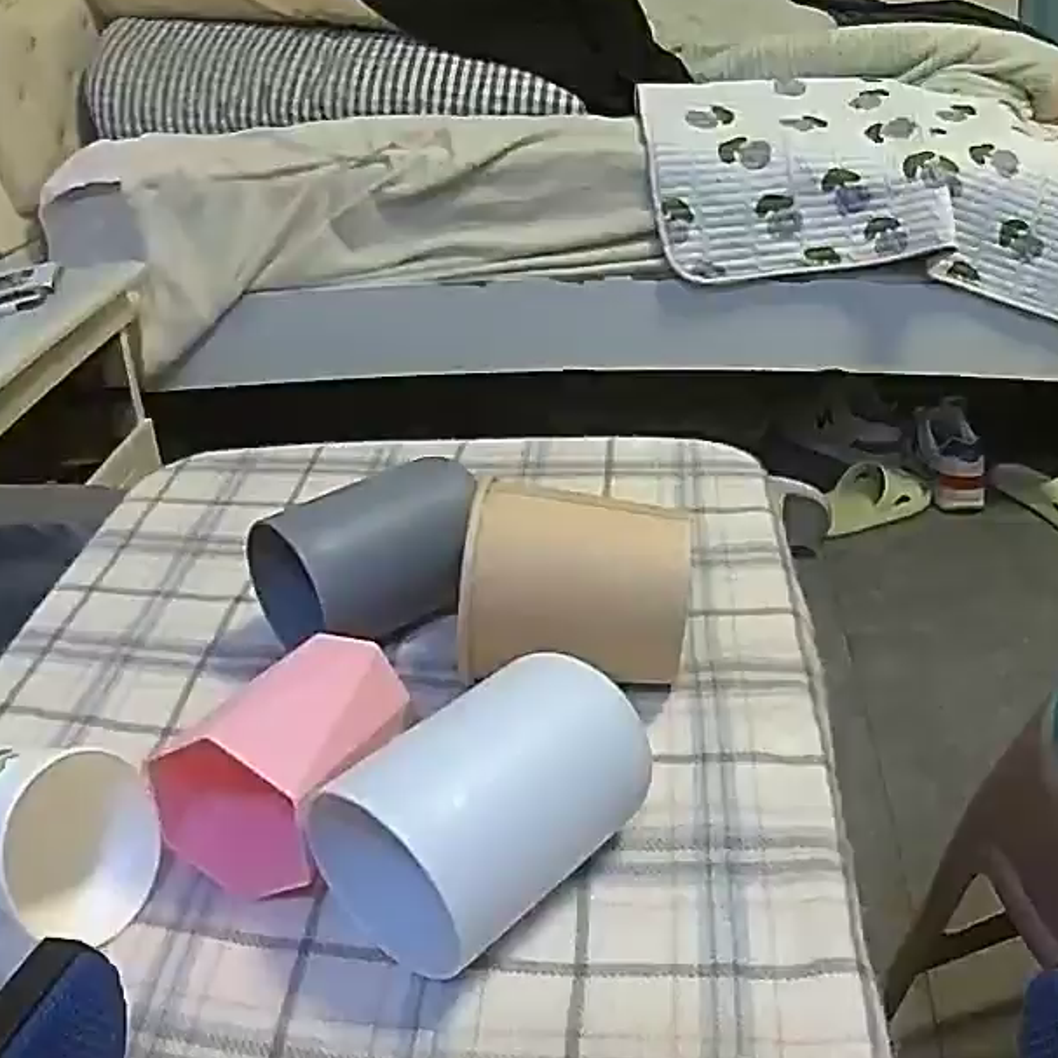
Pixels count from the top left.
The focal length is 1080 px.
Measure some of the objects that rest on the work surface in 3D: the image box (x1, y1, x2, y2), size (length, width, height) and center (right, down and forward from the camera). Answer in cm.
white cup: [305, 652, 652, 980], [10.4, 6.0, 6.7], [-0.9, 9.6, 33.5] cm

